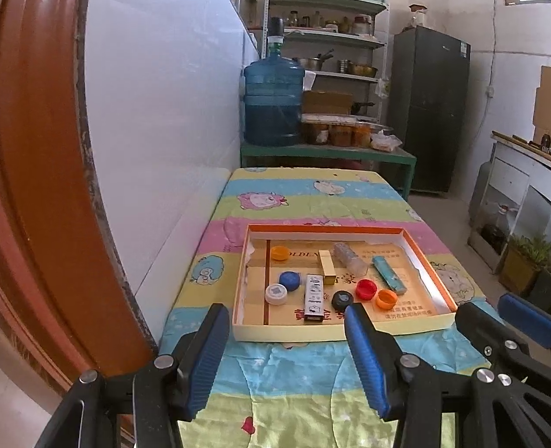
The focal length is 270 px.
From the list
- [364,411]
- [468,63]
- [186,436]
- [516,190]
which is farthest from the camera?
[468,63]

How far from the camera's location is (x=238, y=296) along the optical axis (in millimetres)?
336

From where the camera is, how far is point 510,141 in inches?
38.11

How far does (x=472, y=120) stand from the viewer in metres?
1.798

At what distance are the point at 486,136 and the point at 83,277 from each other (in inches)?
101.59

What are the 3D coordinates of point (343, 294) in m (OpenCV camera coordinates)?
(0.094, 0.097, 0.352)

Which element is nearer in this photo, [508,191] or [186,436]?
[186,436]

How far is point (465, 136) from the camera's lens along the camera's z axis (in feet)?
6.321

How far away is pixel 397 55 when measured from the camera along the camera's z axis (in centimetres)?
181.6

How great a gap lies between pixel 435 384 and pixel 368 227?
44.6cm

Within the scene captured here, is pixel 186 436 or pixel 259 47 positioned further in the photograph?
pixel 259 47

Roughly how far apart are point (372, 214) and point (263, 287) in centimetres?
35.1

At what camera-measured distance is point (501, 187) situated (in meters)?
1.118

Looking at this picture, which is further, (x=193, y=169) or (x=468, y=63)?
(x=468, y=63)

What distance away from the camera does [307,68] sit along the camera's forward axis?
1.925m

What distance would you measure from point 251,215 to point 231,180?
0.828ft

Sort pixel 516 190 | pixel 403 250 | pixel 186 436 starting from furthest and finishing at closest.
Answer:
pixel 516 190 → pixel 403 250 → pixel 186 436

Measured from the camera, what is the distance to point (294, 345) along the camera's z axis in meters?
0.295

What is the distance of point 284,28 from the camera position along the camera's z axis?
1737 mm

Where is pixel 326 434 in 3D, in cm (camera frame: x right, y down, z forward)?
(4.6, 20.2, 19.7)

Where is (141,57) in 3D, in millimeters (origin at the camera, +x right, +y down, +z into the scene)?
(-151, -186, 230)

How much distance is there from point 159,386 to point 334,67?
2539 mm

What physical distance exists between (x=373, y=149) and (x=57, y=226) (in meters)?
1.248
